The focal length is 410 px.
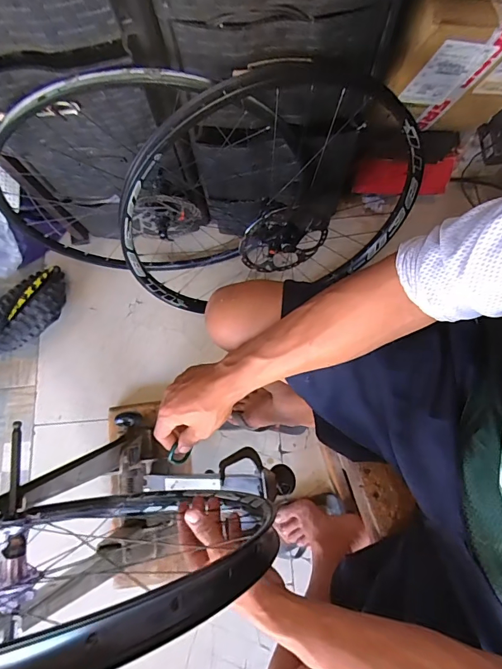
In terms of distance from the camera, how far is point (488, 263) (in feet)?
1.004

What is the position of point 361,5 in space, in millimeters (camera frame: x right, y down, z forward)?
(145, -433, 501)

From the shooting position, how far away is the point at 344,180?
88.5 centimetres

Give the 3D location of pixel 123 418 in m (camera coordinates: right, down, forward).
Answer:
(-0.270, 0.173, 0.886)

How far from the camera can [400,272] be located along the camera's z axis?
37.8 centimetres

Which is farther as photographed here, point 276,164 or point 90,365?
point 90,365

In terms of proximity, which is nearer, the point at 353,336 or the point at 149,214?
the point at 353,336

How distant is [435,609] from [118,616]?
0.366 meters

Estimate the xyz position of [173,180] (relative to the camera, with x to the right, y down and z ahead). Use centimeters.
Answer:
(-16.9, -34.0, 87.0)

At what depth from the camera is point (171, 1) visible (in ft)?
1.632

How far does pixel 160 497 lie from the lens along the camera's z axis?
746 mm

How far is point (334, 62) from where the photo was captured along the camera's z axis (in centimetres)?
57.6

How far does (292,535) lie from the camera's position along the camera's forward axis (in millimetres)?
931

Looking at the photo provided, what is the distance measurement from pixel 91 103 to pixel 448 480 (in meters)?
0.680

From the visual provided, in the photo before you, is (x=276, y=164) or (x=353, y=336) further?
(x=276, y=164)

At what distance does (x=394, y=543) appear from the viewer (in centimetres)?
53.5

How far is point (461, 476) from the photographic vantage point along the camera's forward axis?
1.418 feet

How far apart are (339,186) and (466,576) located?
0.740 metres

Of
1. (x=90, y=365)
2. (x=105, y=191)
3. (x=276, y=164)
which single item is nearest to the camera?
(x=276, y=164)

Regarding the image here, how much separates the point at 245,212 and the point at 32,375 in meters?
0.677

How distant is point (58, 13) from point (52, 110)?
5.41 inches

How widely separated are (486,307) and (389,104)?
46.6 centimetres

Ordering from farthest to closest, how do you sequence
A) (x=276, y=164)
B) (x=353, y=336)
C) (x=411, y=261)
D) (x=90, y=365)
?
(x=90, y=365) → (x=276, y=164) → (x=353, y=336) → (x=411, y=261)
